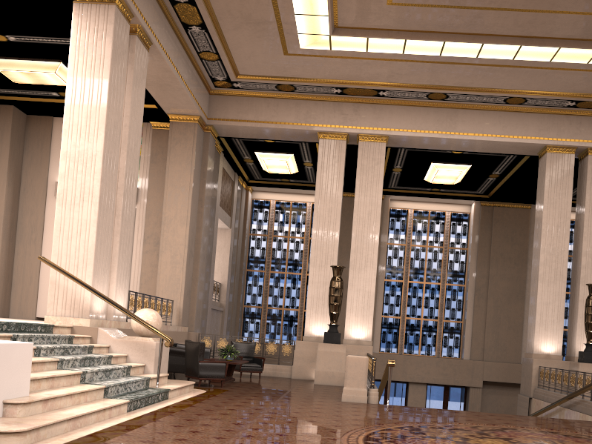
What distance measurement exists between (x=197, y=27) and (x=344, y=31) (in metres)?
3.01

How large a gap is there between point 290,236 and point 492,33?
12.2 m

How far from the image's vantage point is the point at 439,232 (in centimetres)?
2401

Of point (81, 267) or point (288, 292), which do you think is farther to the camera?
point (288, 292)

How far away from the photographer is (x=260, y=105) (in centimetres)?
1743

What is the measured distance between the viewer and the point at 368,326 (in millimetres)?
16360

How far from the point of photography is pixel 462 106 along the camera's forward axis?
17.0 m

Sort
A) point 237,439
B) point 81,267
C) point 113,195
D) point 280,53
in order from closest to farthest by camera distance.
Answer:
point 237,439 < point 81,267 < point 113,195 < point 280,53

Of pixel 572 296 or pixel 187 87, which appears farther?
pixel 572 296

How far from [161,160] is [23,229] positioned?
406 centimetres

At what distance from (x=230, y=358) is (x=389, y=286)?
1138cm

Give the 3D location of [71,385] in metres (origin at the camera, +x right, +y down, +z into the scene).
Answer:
(-2.62, 1.89, 7.51)

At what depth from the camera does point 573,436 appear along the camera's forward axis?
847cm

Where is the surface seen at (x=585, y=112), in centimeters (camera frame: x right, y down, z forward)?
(724, -272, 1670)

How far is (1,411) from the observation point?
571 cm

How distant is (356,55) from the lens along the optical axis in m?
15.0

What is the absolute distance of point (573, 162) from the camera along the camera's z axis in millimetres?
16698

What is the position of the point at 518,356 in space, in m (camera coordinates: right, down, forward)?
(7.84, 4.67, 22.33)

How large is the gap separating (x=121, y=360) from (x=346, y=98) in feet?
32.2

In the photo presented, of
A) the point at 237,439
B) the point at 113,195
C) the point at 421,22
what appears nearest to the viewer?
the point at 237,439

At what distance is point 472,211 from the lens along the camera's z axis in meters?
23.6

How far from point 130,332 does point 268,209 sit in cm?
1289
